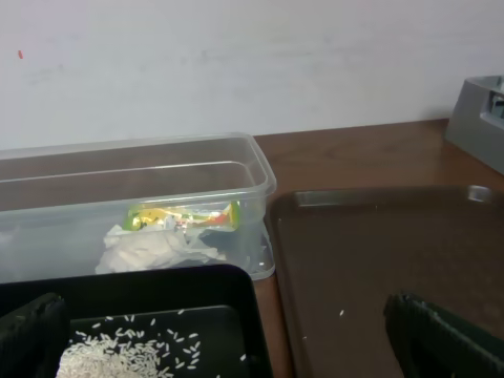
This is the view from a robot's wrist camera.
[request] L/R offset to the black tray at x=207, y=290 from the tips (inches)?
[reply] 0.6 in to the left.
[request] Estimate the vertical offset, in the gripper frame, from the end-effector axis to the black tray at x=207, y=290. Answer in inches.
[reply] 5.3 in down.
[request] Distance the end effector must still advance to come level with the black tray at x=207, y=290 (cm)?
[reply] 15.5 cm.
